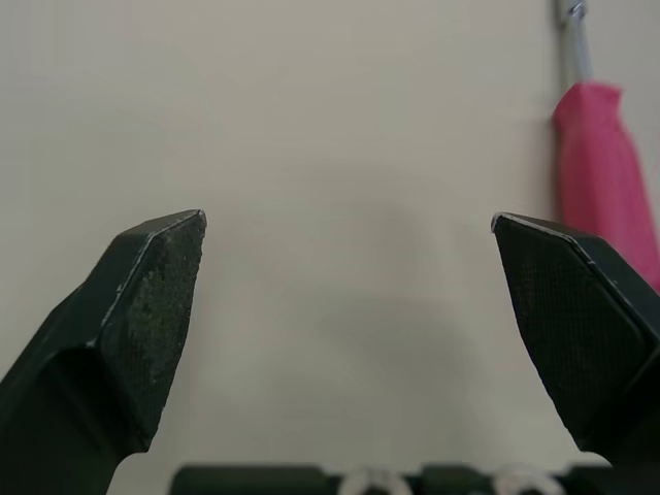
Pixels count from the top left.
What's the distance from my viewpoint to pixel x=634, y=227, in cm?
~12.0 centimeters.
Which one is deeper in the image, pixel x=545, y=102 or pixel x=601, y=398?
Pixel x=545, y=102.
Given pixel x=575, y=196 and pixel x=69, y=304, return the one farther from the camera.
Pixel x=575, y=196.
